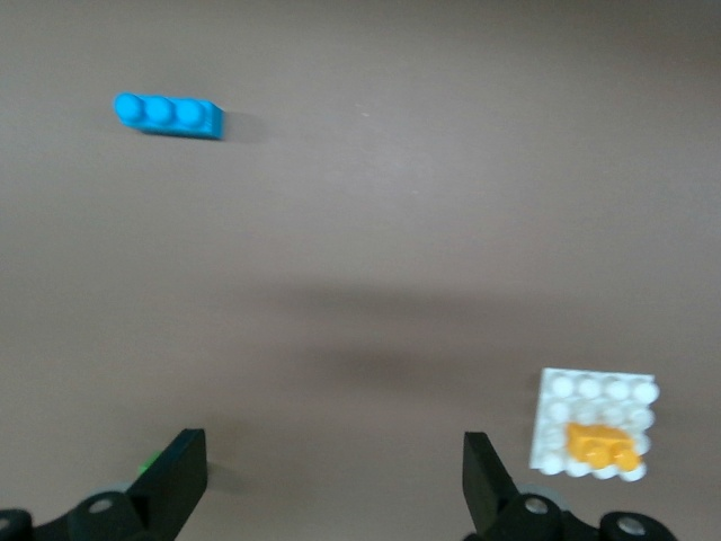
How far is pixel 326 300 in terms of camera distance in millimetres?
510

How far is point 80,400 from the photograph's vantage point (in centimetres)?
53.8

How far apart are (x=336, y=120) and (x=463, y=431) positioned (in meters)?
0.394

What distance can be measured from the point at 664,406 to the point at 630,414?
2.00 inches

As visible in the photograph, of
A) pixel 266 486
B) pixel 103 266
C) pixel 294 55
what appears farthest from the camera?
pixel 266 486

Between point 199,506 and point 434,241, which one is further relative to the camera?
point 199,506

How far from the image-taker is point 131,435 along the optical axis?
54.3 centimetres

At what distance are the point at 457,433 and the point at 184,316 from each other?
0.359m

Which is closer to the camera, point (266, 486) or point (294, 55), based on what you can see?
point (294, 55)

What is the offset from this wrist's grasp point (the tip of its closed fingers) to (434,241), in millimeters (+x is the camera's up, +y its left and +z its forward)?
(100, -90, 332)

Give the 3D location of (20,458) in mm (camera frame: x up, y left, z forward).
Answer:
(-232, 436, 551)

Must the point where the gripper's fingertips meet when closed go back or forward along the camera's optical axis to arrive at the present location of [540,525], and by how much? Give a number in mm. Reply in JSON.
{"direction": "back", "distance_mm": 66}

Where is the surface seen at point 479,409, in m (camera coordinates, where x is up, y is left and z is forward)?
(-0.162, -0.139, 0.525)

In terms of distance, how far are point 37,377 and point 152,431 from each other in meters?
0.156

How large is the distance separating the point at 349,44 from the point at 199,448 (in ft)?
1.470

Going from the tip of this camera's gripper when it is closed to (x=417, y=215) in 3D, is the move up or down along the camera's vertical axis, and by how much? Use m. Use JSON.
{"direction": "up", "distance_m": 0.129}

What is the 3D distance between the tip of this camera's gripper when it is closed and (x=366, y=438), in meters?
0.395

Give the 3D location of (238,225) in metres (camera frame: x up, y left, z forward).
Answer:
(0.057, 0.144, 0.501)

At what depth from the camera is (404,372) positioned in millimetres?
520

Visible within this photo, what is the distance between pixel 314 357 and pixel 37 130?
410 millimetres

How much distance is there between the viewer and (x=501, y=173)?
483mm

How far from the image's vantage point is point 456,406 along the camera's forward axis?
525mm

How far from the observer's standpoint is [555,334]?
1.671 ft

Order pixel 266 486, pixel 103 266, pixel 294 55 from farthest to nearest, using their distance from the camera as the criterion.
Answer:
pixel 266 486, pixel 103 266, pixel 294 55

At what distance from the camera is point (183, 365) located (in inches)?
20.76

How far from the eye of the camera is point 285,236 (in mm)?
501

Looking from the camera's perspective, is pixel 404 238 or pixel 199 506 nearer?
pixel 404 238
